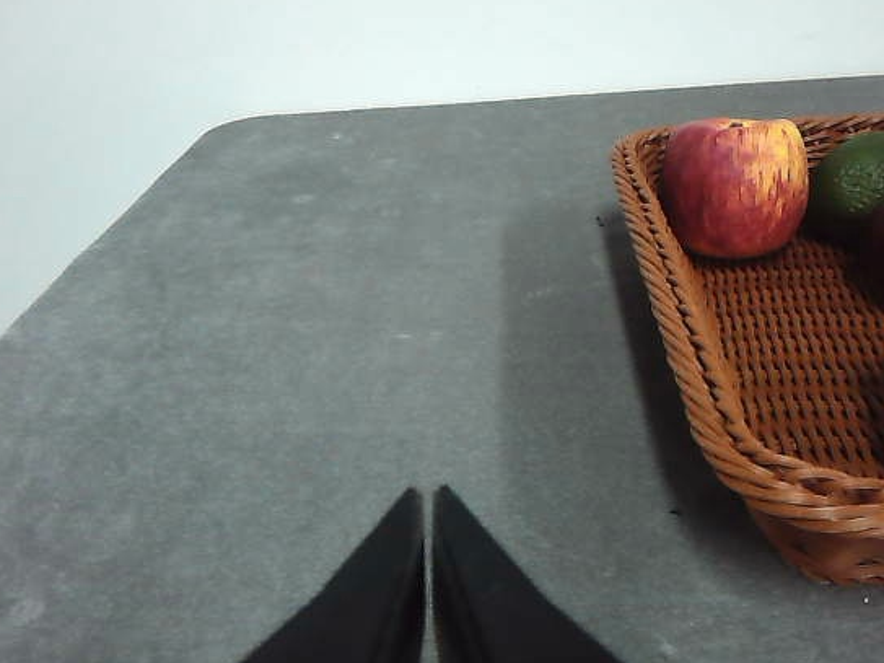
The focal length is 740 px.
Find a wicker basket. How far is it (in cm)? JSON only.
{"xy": [772, 339], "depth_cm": 33.1}
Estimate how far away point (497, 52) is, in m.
0.683
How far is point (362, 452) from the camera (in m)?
0.309
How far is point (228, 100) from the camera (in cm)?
72.1
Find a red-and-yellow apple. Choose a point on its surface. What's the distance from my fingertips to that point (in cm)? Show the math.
Where the fingertips would meet: at (435, 509), depth ≈ 12.3 cm
Red-and-yellow apple: at (733, 171), depth ≈ 35.3 cm
Forward = object depth - fingertip depth = 35.3 - 12.3 = 23.0 cm
Right of the fingertips ≈ 14.4 cm
Down from the fingertips ≈ -10.6 cm
Straight-line distance = sqrt(forward^2 + right^2 + down^2) = sqrt(23.0^2 + 14.4^2 + (-10.6)^2) = 29.1 cm
